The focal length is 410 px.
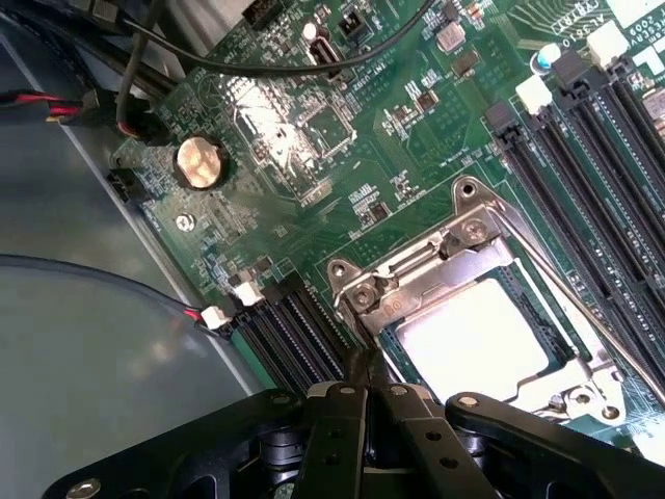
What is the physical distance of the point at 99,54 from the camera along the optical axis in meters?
0.171

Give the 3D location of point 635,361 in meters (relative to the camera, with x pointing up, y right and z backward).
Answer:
(-0.036, 0.103, -0.137)

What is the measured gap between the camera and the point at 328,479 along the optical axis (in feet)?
0.235

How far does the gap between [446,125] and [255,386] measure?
13.5 cm

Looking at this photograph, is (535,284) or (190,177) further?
(190,177)

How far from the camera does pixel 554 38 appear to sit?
12.4 cm

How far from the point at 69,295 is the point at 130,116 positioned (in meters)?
0.067

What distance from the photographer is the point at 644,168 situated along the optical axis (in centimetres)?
12.3

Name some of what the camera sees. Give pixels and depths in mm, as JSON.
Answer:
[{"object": "cpu", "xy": [474, 338], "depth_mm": 146}, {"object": "green motherboard", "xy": [312, 135], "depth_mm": 153}, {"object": "coin battery", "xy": [201, 160], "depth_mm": 163}, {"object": "metal-framed socket", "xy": [417, 276], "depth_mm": 148}]

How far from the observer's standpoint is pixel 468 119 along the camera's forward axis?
5.36 inches

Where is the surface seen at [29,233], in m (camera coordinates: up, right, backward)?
(0.007, -0.102, -0.137)

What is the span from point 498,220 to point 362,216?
4.8cm

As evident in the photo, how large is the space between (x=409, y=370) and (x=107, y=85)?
18.9 cm

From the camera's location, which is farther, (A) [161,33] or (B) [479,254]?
(A) [161,33]

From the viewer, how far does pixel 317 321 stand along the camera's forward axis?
16.6cm

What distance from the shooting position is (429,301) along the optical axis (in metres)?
0.149

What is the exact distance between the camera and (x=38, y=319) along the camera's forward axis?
0.126 meters

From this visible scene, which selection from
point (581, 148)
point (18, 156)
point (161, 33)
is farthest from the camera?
point (161, 33)
